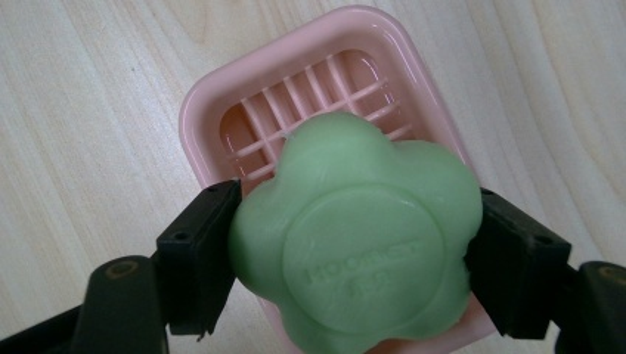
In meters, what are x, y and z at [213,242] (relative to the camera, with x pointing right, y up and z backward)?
(-0.022, -0.015, -0.071)

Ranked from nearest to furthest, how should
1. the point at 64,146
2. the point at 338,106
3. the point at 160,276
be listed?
the point at 160,276
the point at 338,106
the point at 64,146

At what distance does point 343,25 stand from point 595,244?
14.1cm

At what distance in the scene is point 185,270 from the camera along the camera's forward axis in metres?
0.06

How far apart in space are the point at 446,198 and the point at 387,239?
1.6cm

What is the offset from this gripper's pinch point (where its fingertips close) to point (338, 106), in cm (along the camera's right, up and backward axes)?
(0.1, 3.3, -1.0)

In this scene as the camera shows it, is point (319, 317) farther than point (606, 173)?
No

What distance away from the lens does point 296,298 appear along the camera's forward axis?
71 mm

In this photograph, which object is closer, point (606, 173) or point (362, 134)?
point (362, 134)

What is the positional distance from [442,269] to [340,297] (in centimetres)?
2.4

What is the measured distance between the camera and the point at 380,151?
69 mm

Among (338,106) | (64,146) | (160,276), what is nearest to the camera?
(160,276)

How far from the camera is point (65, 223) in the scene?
144mm

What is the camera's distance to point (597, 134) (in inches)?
5.29

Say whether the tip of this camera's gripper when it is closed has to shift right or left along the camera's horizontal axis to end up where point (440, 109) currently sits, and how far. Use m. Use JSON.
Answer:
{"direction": "right", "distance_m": 0.033}

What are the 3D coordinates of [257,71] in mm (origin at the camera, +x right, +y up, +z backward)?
(-18, 35, -107)

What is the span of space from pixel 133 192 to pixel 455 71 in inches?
5.90

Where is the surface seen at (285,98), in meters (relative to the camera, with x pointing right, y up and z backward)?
(-0.010, 0.030, -0.123)

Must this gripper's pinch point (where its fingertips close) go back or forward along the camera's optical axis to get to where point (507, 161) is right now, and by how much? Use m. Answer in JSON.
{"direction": "forward", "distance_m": 0.024}

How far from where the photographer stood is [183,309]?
6.6 centimetres

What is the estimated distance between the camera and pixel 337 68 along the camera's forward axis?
0.12m

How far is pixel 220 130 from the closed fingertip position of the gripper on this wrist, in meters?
0.05

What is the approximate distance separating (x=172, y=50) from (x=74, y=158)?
0.07 m

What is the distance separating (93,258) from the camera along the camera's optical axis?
145 millimetres

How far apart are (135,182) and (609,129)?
0.673 feet

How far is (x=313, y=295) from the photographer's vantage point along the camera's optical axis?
7.1 centimetres

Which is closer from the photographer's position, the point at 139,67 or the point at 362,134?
the point at 362,134
